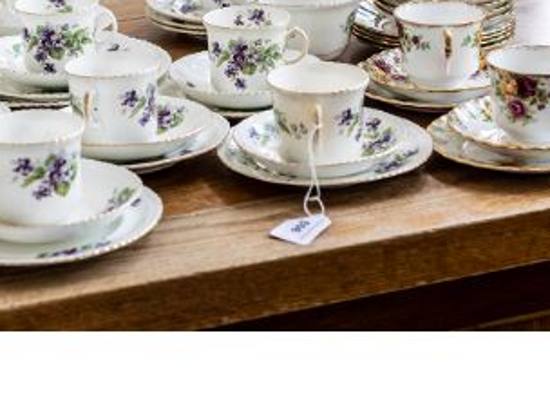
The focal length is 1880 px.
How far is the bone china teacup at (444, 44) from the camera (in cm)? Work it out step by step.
Endpoints: (393, 16), (484, 16)
Actual span ≈ 7.8 cm
Apparent span = 484 − 393 = 91 px
Distance from the camera = focal length × actual span / apparent span = 1880 × 7.8 / 91 = 161.1 cm
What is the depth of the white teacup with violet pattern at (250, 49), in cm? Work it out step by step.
Endpoints: (207, 48), (309, 48)
Actual span ≈ 8.7 cm
Apparent span = 309 − 207 = 102 px
Distance from the camera = focal length × actual span / apparent span = 1880 × 8.7 / 102 = 160.4 cm
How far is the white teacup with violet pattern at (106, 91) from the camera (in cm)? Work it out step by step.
Endpoints: (64, 70), (160, 70)
Actual span ≈ 7.6 cm
Apparent span = 160 − 64 = 96 px
Distance from the camera = focal length × actual span / apparent span = 1880 × 7.6 / 96 = 148.8 cm
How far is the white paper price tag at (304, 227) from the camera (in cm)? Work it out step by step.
Endpoints: (269, 235), (331, 222)
Actual span ≈ 4.6 cm
Apparent span = √((331 − 269)² + (235 − 222)²) = 63 px
Distance from the camera = focal length × actual span / apparent span = 1880 × 4.6 / 63 = 137.3 cm
